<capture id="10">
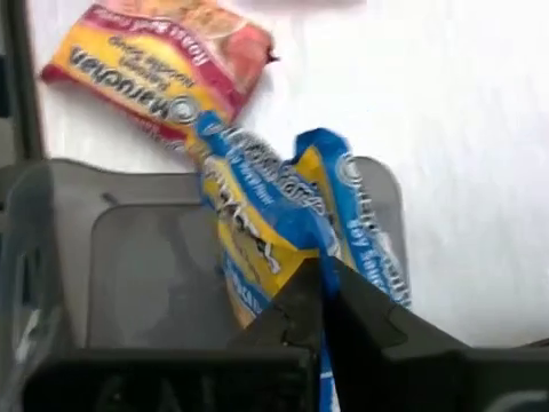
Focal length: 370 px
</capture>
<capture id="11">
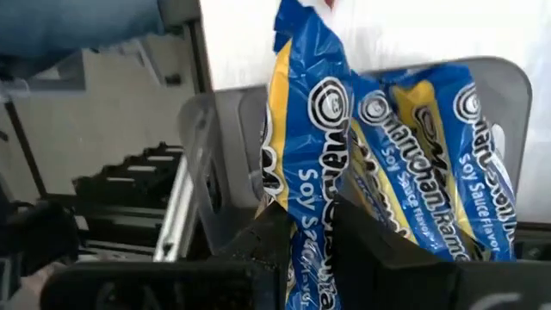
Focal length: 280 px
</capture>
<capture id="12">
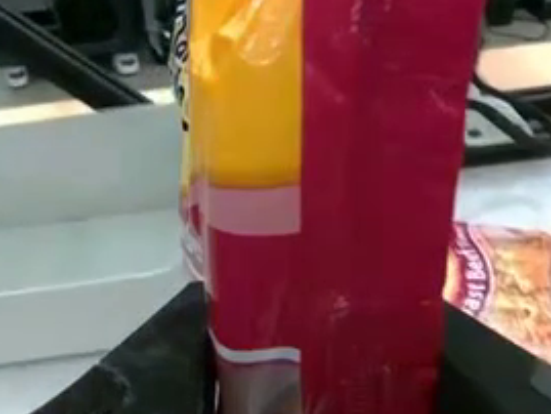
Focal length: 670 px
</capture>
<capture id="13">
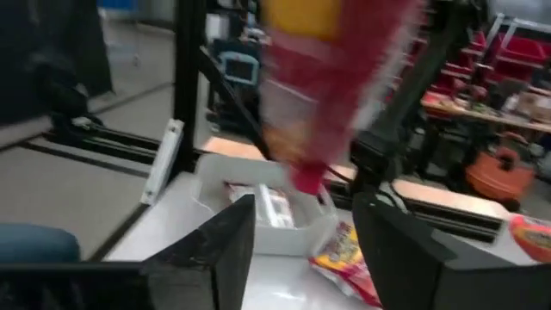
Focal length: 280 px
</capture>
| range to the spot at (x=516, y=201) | 245 centimetres. |
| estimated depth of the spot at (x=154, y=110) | 301 centimetres. |
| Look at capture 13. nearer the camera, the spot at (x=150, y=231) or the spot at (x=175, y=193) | The spot at (x=150, y=231). |
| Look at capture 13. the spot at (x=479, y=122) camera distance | 278 centimetres. |
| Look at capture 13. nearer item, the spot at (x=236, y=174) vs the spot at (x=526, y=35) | The spot at (x=236, y=174). |
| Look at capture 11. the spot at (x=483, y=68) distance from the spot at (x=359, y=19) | 10 centimetres. |
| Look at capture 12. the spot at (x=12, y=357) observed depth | 35 centimetres. |
